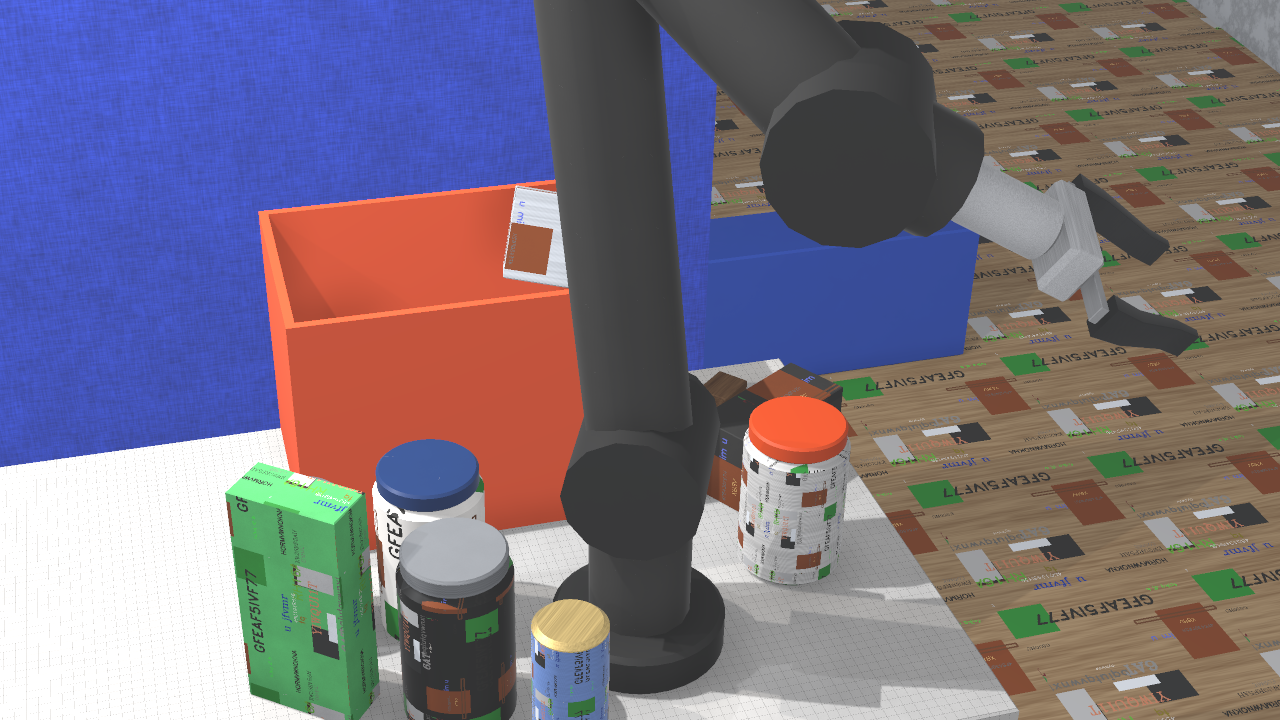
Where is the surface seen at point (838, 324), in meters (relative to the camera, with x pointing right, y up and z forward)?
(0.369, 0.066, 3.278)

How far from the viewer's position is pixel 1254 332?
350.2cm

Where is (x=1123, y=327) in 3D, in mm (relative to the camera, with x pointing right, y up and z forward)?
(296, 20, 1081)

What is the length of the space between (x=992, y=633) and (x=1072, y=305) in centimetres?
107.2

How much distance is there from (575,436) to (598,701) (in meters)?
0.311

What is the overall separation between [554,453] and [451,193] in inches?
9.82

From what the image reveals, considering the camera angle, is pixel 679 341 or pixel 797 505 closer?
pixel 679 341

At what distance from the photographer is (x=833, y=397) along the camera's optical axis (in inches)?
60.66

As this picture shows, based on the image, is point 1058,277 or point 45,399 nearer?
point 1058,277

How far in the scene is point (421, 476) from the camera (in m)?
1.297

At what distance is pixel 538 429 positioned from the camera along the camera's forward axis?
1442mm

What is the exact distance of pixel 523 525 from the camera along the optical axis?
1488mm

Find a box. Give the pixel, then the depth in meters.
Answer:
(535, 239), 1.417 meters

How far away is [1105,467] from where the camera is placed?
3.094 meters

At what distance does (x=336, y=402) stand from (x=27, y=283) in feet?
1.720

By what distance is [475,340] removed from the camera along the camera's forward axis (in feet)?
4.530

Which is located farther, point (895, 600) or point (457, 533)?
point (895, 600)

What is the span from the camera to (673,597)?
1.311 meters
